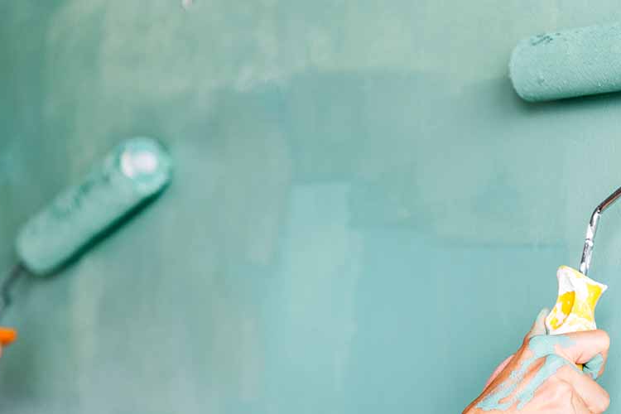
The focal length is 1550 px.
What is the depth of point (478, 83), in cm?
144.2
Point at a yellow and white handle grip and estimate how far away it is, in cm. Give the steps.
Pixel: (574, 302)
Opposite edges: (577, 367), (582, 273)
Span in pixels = √((582 − 577)² + (367 − 273)²) = 94 px
Physical span ≈ 7.4 cm
Distance = focal length × physical span / span in pixels = 1550 × 7.4 / 94 = 122.0 cm
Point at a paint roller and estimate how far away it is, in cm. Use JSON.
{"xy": [617, 73], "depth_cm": 125.6}
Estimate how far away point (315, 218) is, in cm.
158.9
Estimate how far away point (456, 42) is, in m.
1.46
